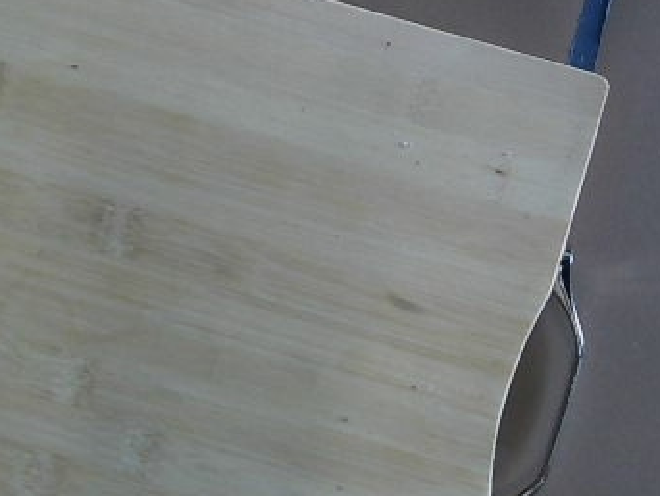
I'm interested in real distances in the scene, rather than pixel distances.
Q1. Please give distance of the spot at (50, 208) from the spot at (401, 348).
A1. 0.135 m

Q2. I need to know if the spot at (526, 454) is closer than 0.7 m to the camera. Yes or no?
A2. yes

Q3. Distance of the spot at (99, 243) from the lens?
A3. 0.331 m

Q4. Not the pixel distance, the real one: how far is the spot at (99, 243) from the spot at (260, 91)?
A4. 0.079 m

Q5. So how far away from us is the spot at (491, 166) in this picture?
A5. 0.315 m

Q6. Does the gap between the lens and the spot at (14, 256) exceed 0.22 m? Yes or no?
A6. yes

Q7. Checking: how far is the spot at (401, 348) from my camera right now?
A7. 0.322 m

